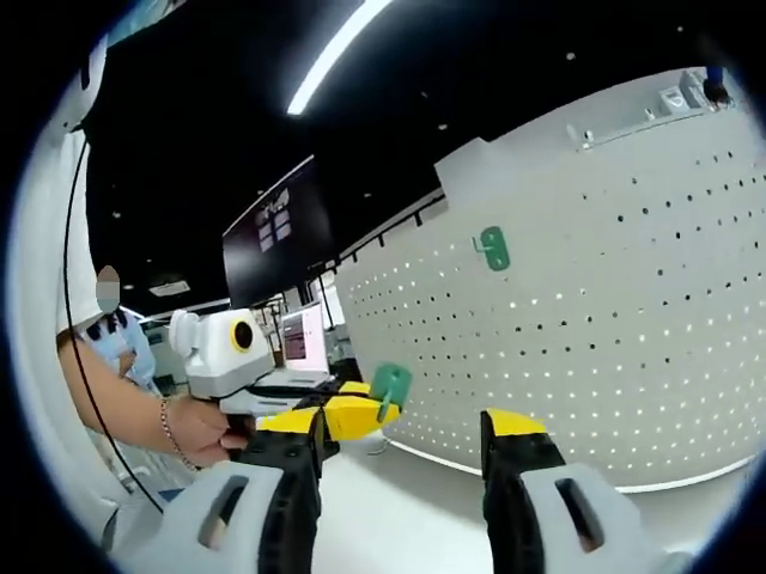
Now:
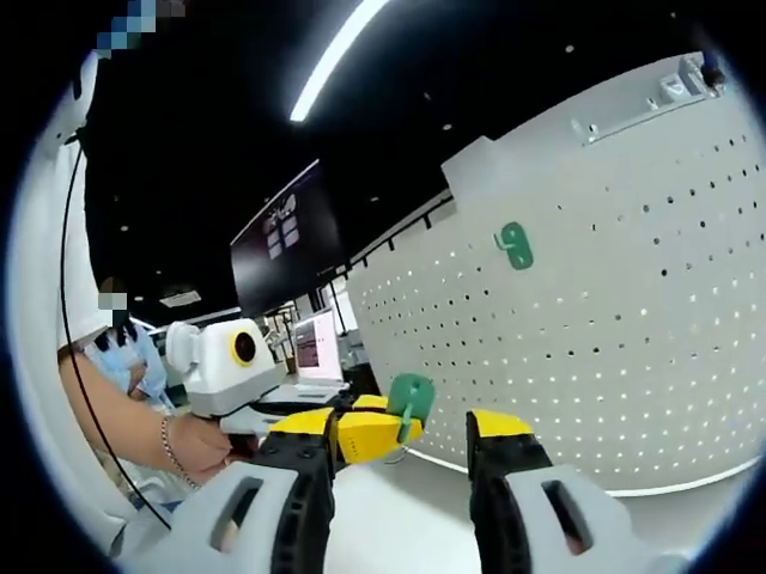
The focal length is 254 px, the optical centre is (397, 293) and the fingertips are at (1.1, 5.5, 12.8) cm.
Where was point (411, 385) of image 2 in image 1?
[392, 374]
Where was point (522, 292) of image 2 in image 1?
[500, 292]
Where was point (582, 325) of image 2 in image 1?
[564, 324]
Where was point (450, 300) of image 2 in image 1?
[432, 297]
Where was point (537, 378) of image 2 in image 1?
[516, 373]
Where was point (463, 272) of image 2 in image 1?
[445, 271]
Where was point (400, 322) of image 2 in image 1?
[385, 316]
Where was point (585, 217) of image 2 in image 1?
[570, 220]
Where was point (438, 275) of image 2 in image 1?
[422, 273]
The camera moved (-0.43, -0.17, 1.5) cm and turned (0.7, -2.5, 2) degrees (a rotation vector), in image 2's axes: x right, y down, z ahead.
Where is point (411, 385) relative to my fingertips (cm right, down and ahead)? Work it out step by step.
Same point in image 1: (392, 374)
Lens distortion: too large to triangulate
Depth by eye ≈ 13.8 cm
Right of the camera ≈ 0.8 cm
Down from the camera ≈ 5.2 cm
Offset = (right, down, depth) − fingertips = (0.8, 5.2, 13.8) − (1.1, 5.5, 12.8) = (-0.3, -0.3, 1.0) cm
Would closing now pinch that exact spot? maybe
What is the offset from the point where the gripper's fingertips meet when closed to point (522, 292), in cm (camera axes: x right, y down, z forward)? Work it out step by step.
Same point in image 1: (500, 292)
Lens distortion: small
Corrected for the turn = (500, 292) rotated by (-0.7, 2.5, -2) degrees = (513, 291)
Shift in x = 513 − 522 = -9 px, too small to triangulate
Depth by eye ≈ 22.3 cm
Right of the camera ≈ 12.0 cm
Down from the camera ≈ -0.1 cm
Offset = (right, down, depth) − fingertips = (12.0, -0.1, 22.3) − (1.1, 5.5, 12.8) = (10.9, -5.6, 9.5) cm
Would closing now pinch that exact spot? no
